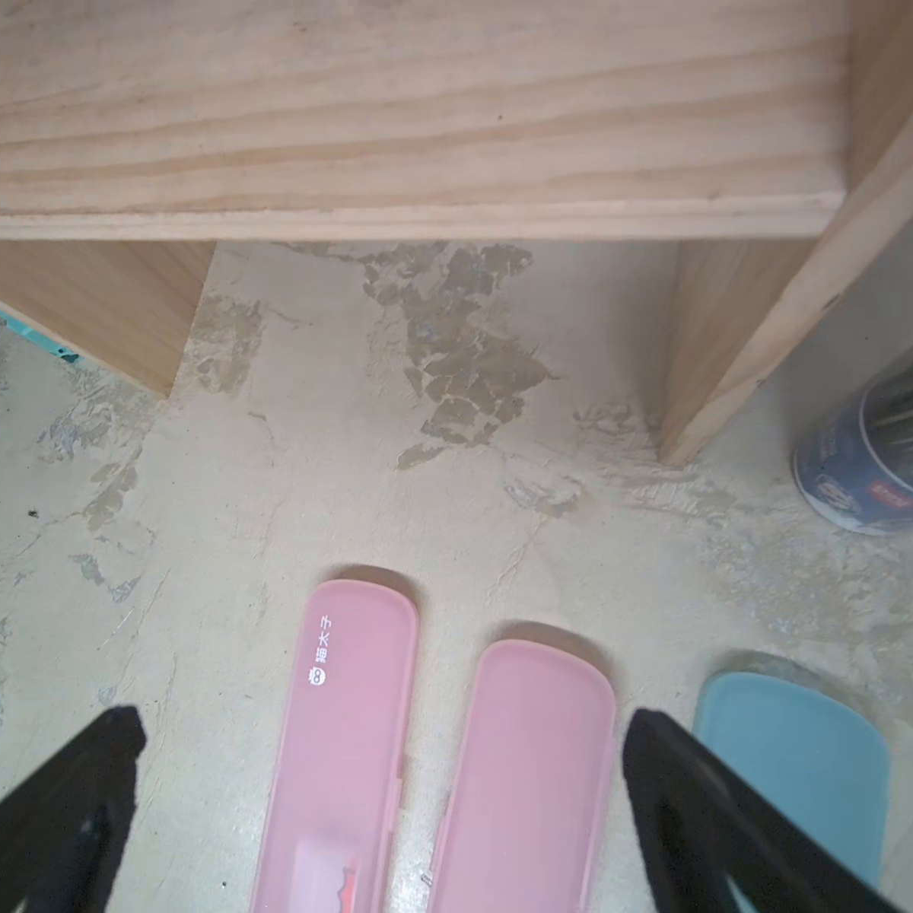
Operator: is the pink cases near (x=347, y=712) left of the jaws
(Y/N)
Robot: Y
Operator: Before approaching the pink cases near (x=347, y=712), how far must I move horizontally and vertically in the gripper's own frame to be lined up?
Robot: left by 0.9 inches / down by 7.1 inches
